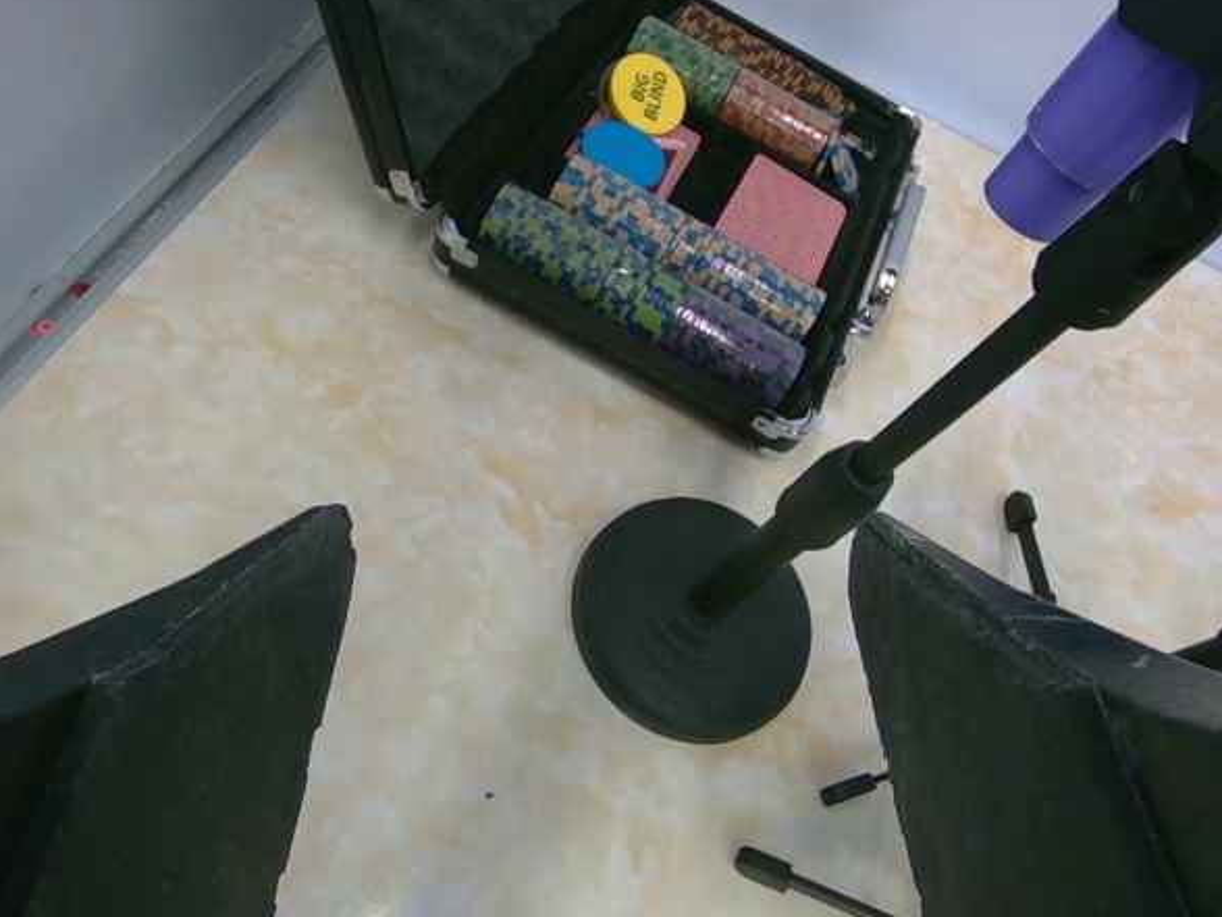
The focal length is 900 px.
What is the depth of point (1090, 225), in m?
0.193
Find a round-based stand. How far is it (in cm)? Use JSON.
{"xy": [703, 676], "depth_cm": 37.7}
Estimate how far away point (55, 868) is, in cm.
7.0
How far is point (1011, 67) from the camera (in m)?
0.662
